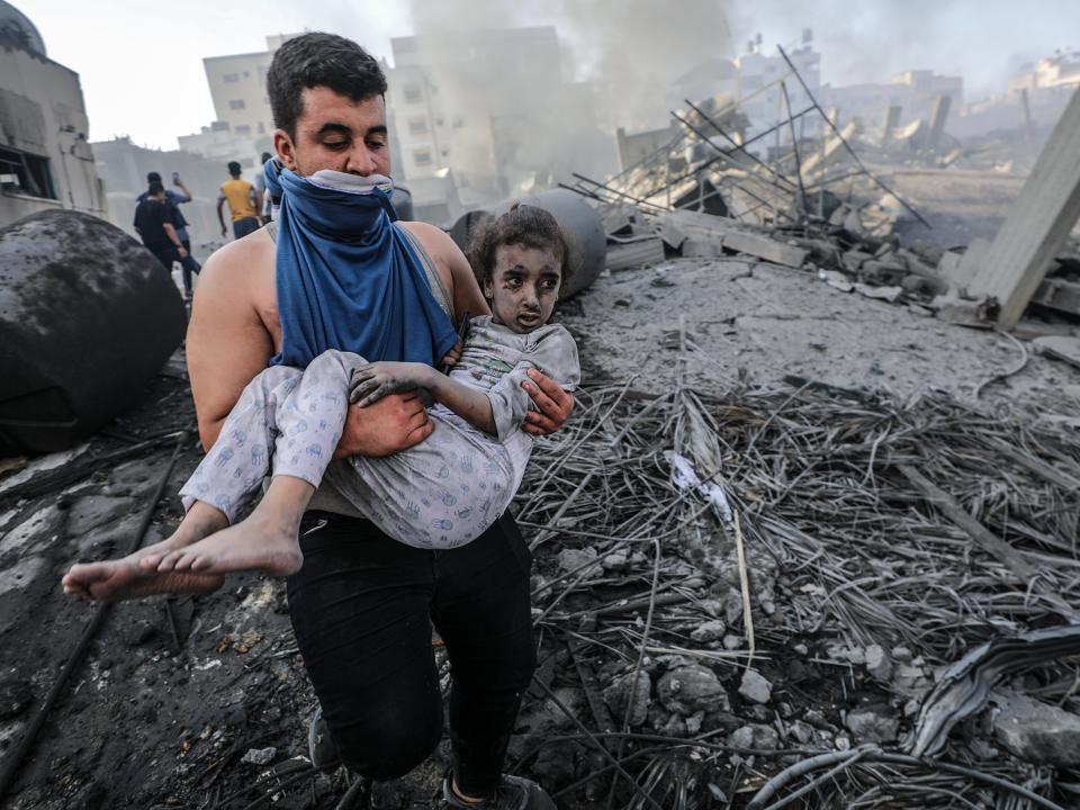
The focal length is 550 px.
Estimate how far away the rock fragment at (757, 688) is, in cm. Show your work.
Opposite edges: (754, 669), (754, 703)
Physical size ≈ 14.1 cm
Size in pixels = 703 − 669 = 34 px
Depth = focal length × physical size ÷ size in pixels = 550 × 14.1 ÷ 34 = 228.1 cm
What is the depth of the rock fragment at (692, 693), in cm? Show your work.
Opposite edges: (656, 691), (726, 691)
Physical size ≈ 28.6 cm
Size in pixels = 726 − 656 = 70 px
Depth = focal length × physical size ÷ size in pixels = 550 × 28.6 ÷ 70 = 224.7 cm
